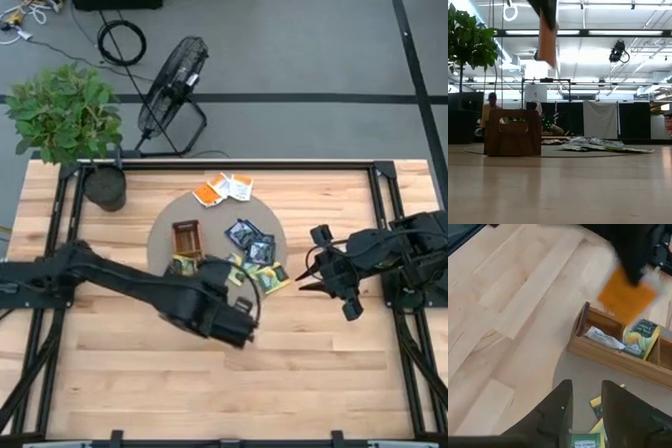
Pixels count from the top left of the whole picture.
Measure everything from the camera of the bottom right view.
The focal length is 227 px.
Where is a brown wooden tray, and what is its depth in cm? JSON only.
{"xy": [626, 363], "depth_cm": 40.6}
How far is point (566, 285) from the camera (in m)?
0.494
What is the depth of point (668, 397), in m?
0.435
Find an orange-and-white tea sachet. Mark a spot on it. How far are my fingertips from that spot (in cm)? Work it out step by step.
Where the fingertips would meet: at (590, 389), depth ≈ 10.9 cm
Orange-and-white tea sachet: at (627, 294), depth ≈ 25.8 cm
Ahead = object depth - fingertip depth = 25.8 - 10.9 = 14.9 cm
Right of the fingertips ≈ 5.7 cm
Down from the fingertips ≈ -8.3 cm
Straight-line distance = sqrt(ahead^2 + right^2 + down^2) = sqrt(14.9^2 + 5.7^2 + (-8.3)^2) = 18.0 cm
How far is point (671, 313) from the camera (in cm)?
55.7
